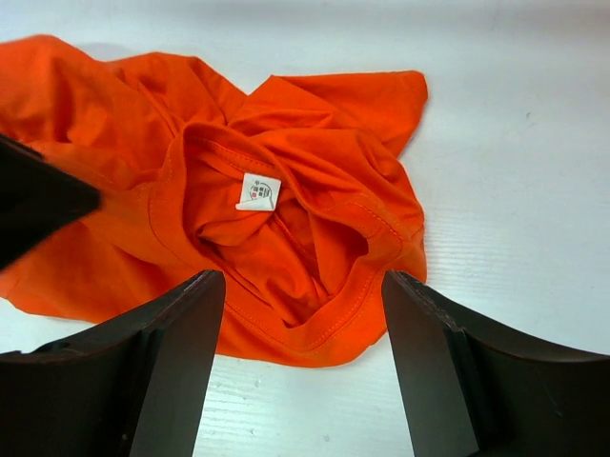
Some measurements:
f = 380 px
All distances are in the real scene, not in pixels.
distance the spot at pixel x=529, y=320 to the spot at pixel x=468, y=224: 80mm
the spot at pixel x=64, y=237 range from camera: 261mm
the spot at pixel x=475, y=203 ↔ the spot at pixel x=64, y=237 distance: 297mm
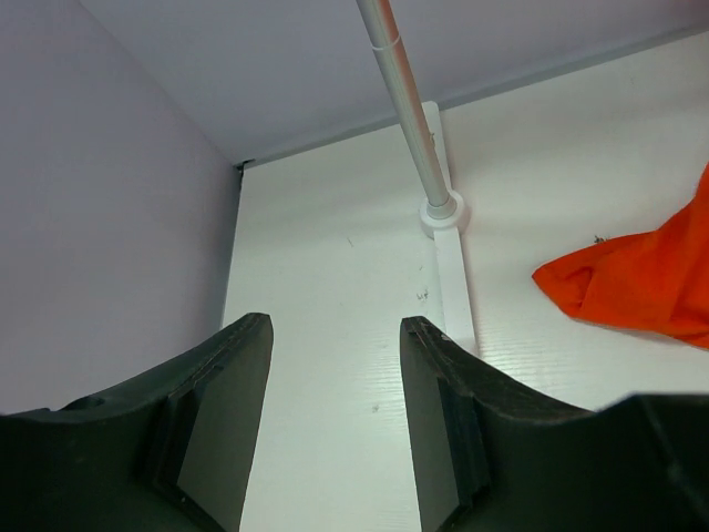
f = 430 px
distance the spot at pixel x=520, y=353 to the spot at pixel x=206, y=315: 426mm
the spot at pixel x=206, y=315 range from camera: 627mm
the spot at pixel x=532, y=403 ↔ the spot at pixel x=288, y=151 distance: 699mm
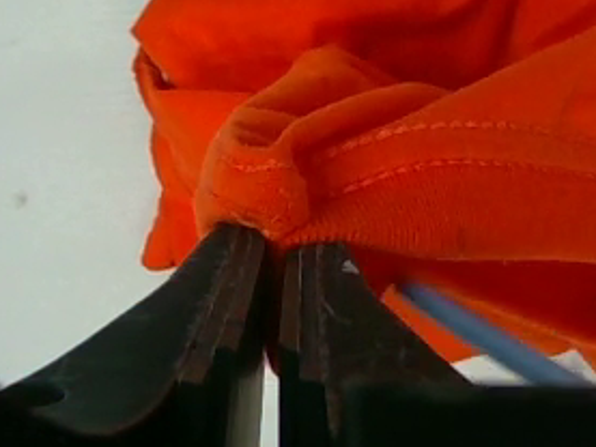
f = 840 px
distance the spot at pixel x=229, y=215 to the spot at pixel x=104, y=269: 249mm
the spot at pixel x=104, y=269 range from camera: 376mm
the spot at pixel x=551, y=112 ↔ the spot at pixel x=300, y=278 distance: 86mm
